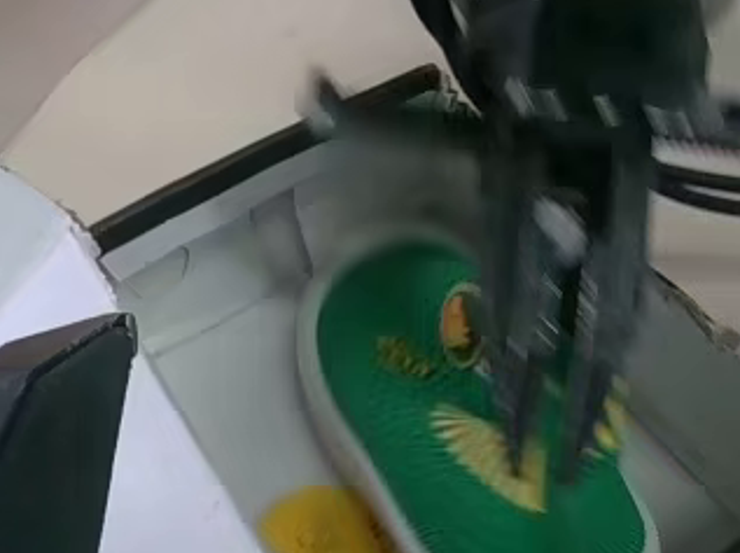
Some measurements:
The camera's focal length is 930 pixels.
The green-soled shoe @ (479,439) has a depth from the camera of 0.254 m.
The range from the camera to the point at (496,285) is 0.216 m.
The scene depth at the point at (213,402) is 0.283 m.
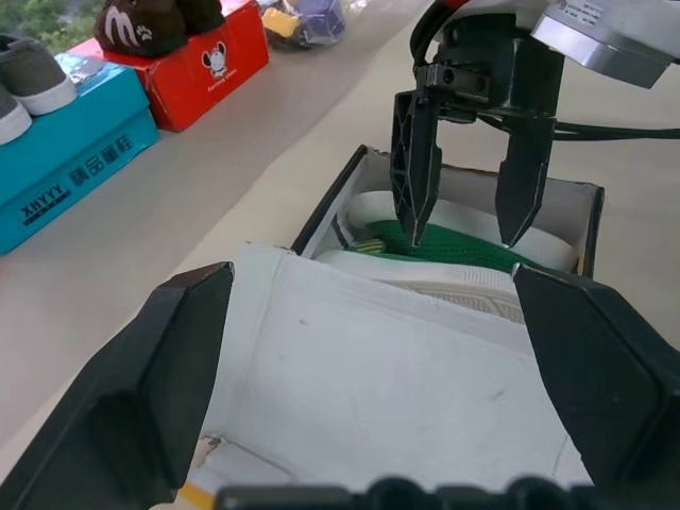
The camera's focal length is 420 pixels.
The point at (358,373) has a depth from the camera of 0.231 m.
The range from the camera to the shoes @ (457,250) is 0.275 m.
The scene depth at the point at (573,37) is 0.138 m.
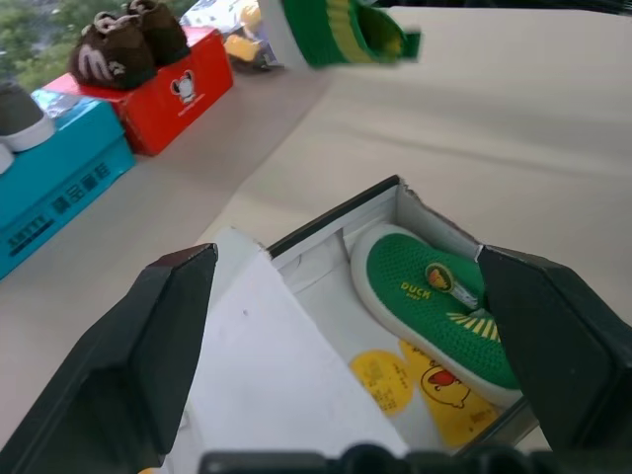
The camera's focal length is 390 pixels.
The boxed shoe @ (434,306) has a depth from the camera of 0.268 m.
The range from the camera to the point at (68,166) is 0.401 m.
The scene depth at the point at (342,303) is 0.304 m.
